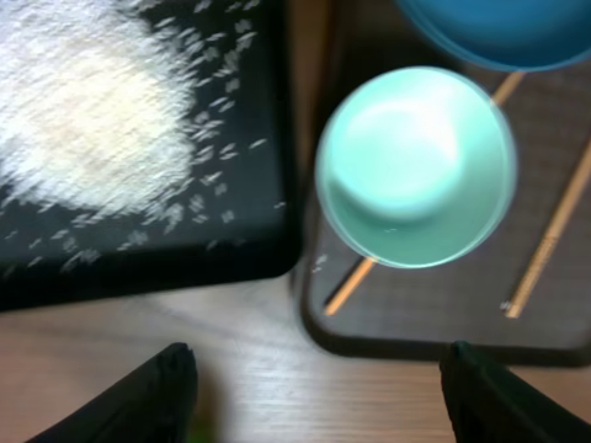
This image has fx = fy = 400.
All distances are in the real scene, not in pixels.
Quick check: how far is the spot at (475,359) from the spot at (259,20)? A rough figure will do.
Roughly 243 millimetres
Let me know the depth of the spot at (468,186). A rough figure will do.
Roughly 269 millimetres
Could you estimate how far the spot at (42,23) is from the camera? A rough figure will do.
Roughly 240 millimetres
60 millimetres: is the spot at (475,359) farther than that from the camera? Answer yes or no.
Yes
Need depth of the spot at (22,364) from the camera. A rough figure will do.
Roughly 282 millimetres
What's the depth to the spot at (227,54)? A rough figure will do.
Roughly 257 millimetres
